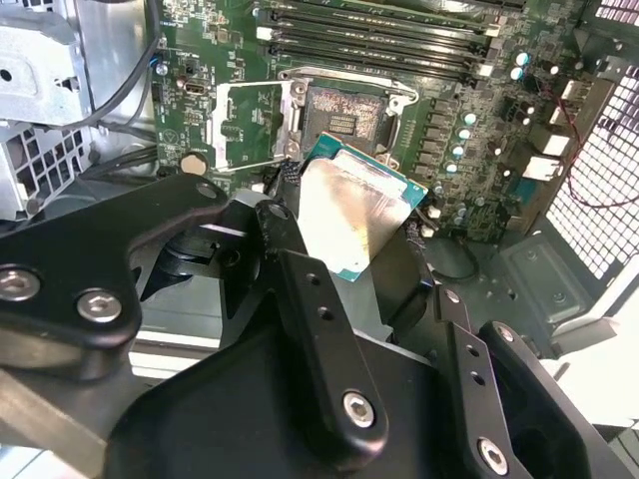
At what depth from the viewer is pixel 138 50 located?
28.6 centimetres

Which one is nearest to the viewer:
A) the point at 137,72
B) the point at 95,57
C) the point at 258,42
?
the point at 137,72

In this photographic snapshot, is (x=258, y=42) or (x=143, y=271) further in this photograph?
(x=258, y=42)

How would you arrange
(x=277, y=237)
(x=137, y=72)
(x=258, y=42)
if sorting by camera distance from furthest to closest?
(x=258, y=42) → (x=137, y=72) → (x=277, y=237)

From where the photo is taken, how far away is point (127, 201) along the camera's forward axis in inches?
3.36

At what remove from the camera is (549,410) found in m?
0.089

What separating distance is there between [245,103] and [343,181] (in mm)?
184

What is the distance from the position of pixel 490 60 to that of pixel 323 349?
26.4cm

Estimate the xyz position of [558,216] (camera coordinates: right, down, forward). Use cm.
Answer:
(17.7, -1.6, 28.8)

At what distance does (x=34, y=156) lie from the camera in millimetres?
264

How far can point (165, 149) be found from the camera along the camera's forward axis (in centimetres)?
31.7

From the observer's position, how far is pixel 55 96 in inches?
8.37

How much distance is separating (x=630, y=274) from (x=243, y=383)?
9.20 inches

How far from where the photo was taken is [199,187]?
10.2cm

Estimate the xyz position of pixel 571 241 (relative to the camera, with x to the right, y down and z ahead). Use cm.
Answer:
(17.6, 0.3, 27.1)

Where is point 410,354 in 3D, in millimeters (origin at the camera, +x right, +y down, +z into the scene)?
(21, 26, 87)

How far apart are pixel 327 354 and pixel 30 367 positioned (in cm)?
4.5

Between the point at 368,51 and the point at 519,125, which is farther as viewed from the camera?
the point at 519,125

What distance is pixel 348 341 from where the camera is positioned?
7.3 centimetres

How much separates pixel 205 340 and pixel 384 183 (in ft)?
0.474

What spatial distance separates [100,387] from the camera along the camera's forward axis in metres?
0.060

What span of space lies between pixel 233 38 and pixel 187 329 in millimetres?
194

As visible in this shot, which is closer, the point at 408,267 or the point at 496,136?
the point at 408,267
